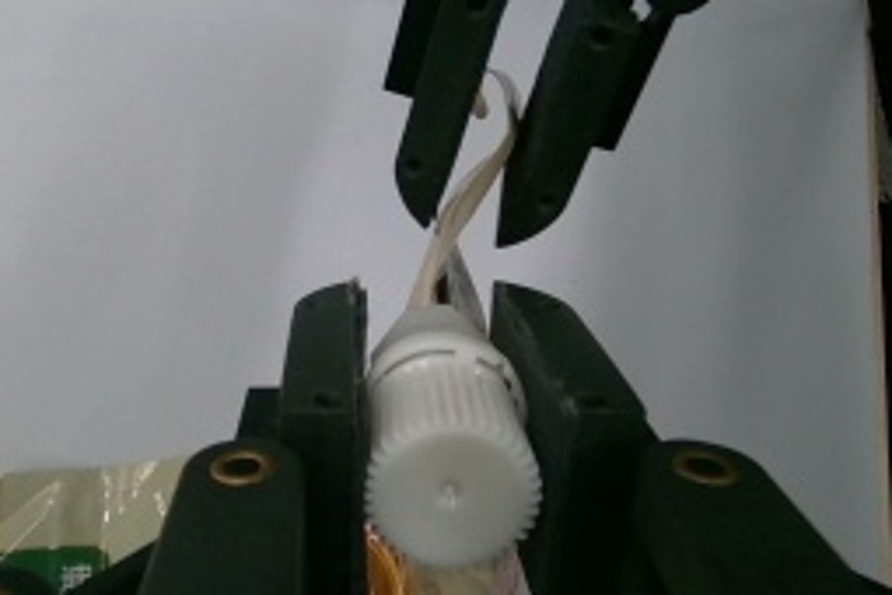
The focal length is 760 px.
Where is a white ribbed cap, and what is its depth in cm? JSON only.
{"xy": [452, 470], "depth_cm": 8.2}
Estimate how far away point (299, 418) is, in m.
0.079
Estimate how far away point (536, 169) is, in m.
0.118
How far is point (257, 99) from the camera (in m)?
0.330
